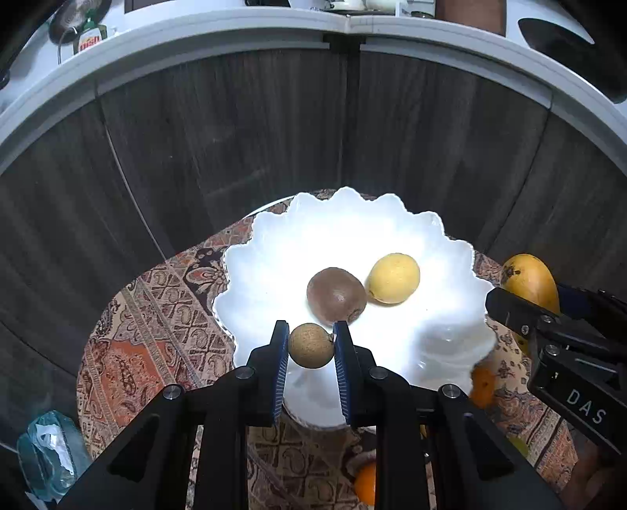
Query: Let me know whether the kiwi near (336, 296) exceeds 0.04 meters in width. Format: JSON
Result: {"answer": true}
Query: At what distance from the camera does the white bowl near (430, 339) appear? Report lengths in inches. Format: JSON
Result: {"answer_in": 9.2}
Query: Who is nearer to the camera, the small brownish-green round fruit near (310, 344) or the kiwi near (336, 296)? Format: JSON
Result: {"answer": "small brownish-green round fruit"}
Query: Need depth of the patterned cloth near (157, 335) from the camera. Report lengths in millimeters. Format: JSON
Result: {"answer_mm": 243}
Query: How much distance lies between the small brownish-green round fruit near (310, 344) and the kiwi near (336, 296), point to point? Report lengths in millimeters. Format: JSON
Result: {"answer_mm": 123}
